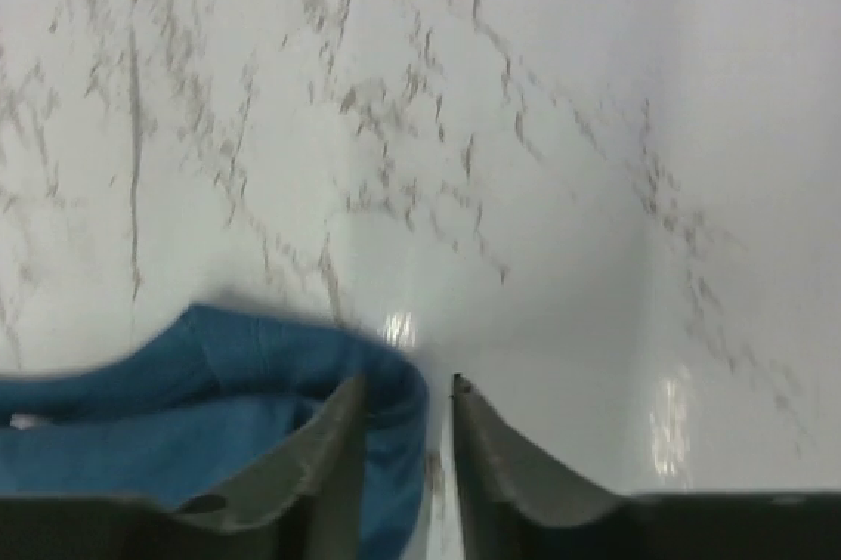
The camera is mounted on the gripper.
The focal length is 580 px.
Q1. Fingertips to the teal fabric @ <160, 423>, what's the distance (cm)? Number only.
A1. 8.1

